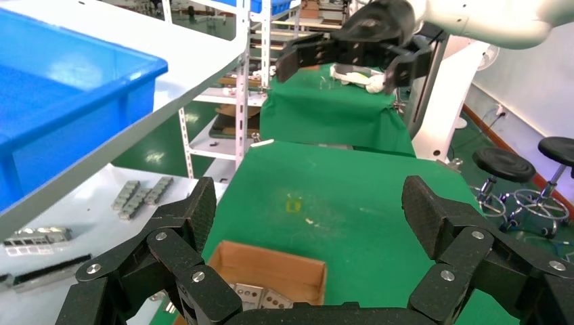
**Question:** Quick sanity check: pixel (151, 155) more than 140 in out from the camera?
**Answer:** No

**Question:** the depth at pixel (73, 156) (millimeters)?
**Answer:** 252 mm

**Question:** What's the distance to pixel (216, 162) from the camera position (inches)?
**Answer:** 89.5 in

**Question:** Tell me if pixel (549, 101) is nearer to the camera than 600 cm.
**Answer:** Yes

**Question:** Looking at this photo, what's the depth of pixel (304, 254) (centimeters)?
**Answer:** 56.5 cm

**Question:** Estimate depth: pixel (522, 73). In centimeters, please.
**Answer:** 282.6 cm

